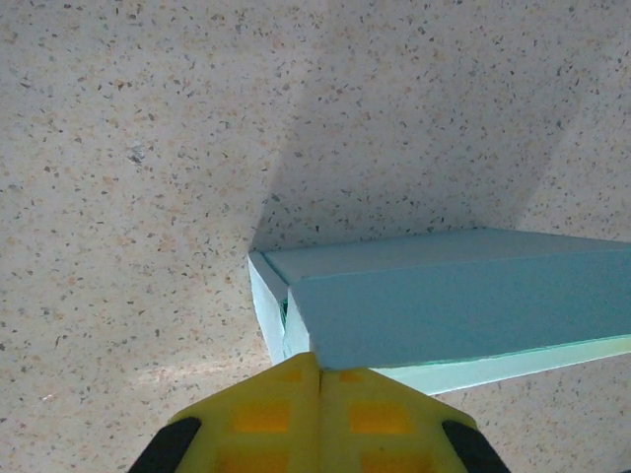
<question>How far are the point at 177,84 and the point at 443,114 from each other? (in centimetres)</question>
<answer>About 14.7 centimetres.</answer>
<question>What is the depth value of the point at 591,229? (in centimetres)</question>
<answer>About 26.9 centimetres.</answer>
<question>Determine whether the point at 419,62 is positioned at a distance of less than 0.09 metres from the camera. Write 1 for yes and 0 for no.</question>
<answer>0</answer>
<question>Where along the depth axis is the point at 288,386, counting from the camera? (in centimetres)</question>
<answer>About 7.5 centimetres.</answer>
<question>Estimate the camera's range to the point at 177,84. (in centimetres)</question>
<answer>About 18.7 centimetres.</answer>
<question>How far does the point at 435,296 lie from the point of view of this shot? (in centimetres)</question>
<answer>About 11.1 centimetres.</answer>
